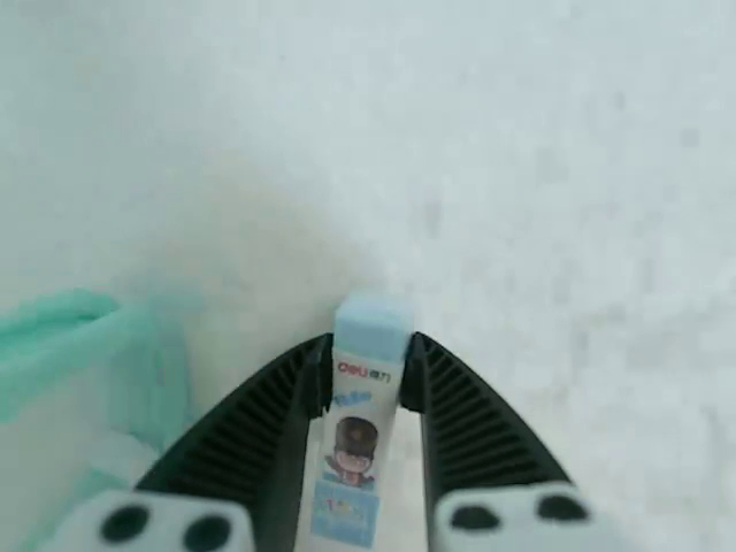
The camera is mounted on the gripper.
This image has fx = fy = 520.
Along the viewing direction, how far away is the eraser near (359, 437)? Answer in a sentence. The z-distance from the camera to the eraser near (359, 437) is 13.9 cm.
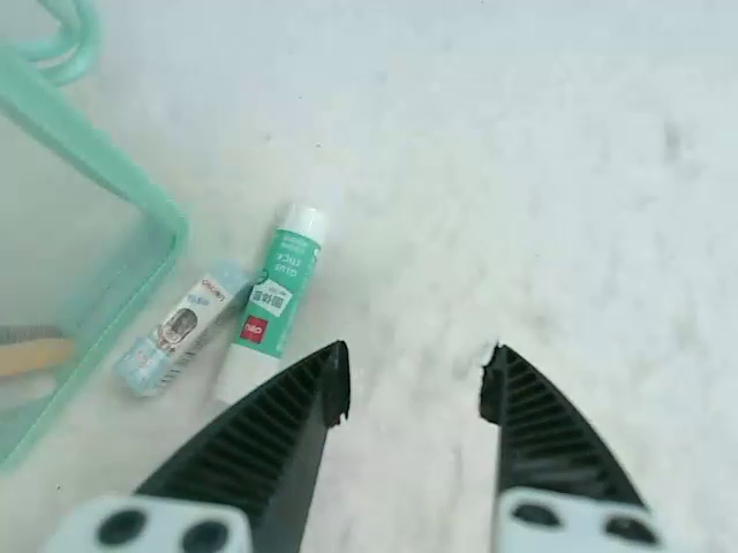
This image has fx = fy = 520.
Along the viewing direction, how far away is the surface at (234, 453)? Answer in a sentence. The z-distance from the camera to the surface at (234, 453) is 9.4 cm.
